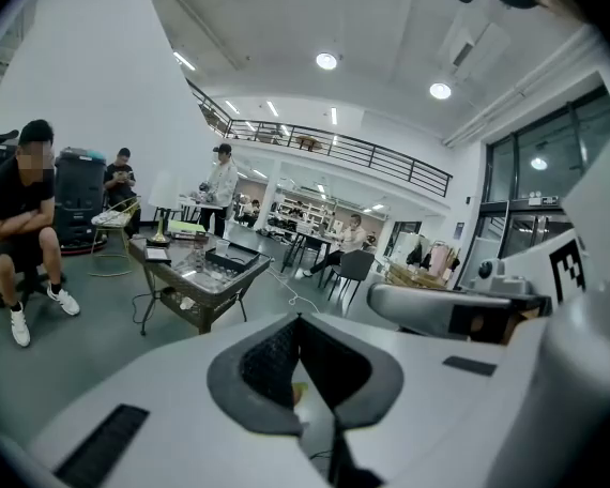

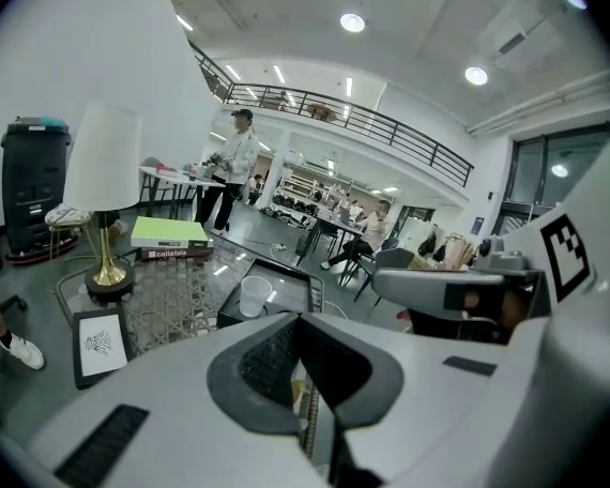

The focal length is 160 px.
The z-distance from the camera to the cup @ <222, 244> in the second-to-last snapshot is 0.75 m.
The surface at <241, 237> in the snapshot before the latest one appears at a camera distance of 3.69 m.
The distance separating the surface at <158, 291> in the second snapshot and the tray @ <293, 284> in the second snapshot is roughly 0.41 m.
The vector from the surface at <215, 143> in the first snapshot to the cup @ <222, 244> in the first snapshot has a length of 3.75 m.
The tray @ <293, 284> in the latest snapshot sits 0.56 m from the camera.
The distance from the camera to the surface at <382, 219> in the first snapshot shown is 5.54 m.
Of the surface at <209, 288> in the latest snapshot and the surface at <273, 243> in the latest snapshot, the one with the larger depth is the surface at <273, 243> in the latest snapshot.
